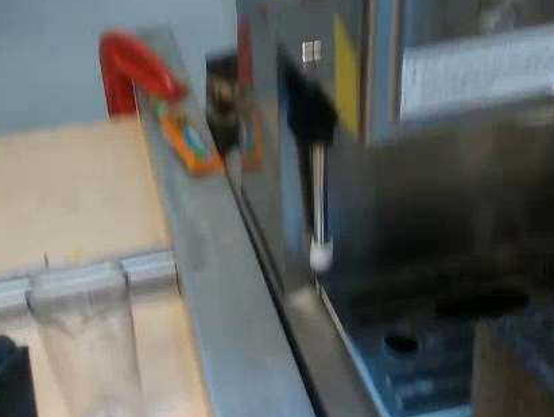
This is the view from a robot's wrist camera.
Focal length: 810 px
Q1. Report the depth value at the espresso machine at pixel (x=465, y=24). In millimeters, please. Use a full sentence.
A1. In camera coordinates, the espresso machine at pixel (x=465, y=24) has a depth of 285 millimeters.

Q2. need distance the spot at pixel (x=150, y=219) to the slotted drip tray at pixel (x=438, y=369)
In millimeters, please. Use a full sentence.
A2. distance from the spot at pixel (x=150, y=219) to the slotted drip tray at pixel (x=438, y=369) is roughly 287 millimeters

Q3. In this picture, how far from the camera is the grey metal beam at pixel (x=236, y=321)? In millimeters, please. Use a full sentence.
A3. The estimated depth of the grey metal beam at pixel (x=236, y=321) from the camera is 471 millimeters.

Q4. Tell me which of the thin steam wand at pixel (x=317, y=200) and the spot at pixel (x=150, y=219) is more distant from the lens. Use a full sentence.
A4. Depth comparison of the thin steam wand at pixel (x=317, y=200) and the spot at pixel (x=150, y=219): the farther is the spot at pixel (x=150, y=219).

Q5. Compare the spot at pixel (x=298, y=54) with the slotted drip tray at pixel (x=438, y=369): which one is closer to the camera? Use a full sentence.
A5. Between the slotted drip tray at pixel (x=438, y=369) and the spot at pixel (x=298, y=54), the nearer to the camera turns out to be the spot at pixel (x=298, y=54).

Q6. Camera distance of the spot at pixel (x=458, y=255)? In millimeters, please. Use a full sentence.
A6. The camera sees the spot at pixel (x=458, y=255) at a depth of 505 millimeters.

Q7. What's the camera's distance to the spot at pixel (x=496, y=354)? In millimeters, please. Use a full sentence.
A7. The distance from the camera to the spot at pixel (x=496, y=354) is 111 millimeters.

